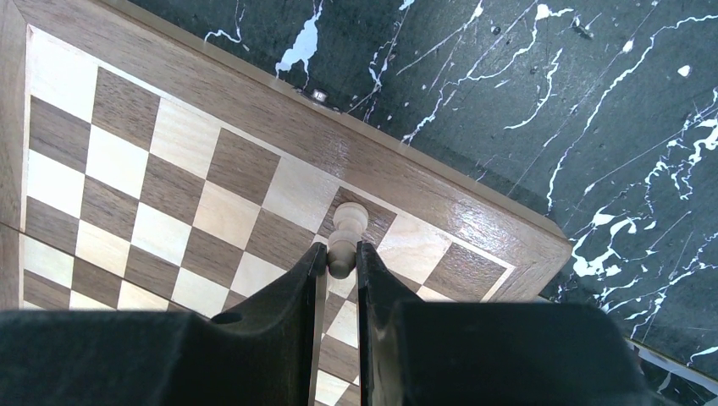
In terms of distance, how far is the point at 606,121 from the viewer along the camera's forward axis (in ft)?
0.55

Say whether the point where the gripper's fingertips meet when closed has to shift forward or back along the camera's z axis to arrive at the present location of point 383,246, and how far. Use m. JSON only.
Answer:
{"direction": "forward", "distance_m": 0.035}

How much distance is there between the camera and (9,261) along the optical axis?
22.5 cm

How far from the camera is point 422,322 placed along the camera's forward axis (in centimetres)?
3.5

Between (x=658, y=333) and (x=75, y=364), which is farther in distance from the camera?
(x=658, y=333)

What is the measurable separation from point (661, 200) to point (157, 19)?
0.26 meters

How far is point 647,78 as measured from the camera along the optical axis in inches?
6.27

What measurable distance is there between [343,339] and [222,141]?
12.9 centimetres

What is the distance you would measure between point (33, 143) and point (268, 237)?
0.13m

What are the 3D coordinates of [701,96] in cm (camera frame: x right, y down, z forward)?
(15.0, -4.9, 15.9)

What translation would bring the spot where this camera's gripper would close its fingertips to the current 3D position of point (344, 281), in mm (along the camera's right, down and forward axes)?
(0, 22, 47)

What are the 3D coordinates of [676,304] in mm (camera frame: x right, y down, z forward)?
(178, 55, 204)

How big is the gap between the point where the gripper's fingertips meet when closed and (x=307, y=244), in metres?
0.04

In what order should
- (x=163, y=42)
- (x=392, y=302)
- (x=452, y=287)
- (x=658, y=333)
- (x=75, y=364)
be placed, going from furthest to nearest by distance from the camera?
1. (x=658, y=333)
2. (x=452, y=287)
3. (x=163, y=42)
4. (x=392, y=302)
5. (x=75, y=364)

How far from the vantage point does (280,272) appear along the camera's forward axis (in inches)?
7.88

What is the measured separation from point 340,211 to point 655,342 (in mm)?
206

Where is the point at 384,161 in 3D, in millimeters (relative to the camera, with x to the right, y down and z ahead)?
(11, -20, 166)

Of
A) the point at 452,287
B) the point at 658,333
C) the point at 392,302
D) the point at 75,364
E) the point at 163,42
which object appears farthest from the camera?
the point at 658,333

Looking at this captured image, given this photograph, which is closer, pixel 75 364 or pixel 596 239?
pixel 75 364

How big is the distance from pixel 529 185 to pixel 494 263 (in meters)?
0.04

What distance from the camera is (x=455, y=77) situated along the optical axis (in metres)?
0.17

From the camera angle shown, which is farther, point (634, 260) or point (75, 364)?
point (634, 260)

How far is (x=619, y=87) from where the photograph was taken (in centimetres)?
16.2

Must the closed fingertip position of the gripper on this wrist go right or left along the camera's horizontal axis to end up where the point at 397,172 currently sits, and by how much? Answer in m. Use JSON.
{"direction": "right", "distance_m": 0.025}

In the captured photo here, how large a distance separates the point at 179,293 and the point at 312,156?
0.12 meters

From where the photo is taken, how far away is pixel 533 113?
17.2 cm

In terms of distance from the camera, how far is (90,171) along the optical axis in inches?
7.44
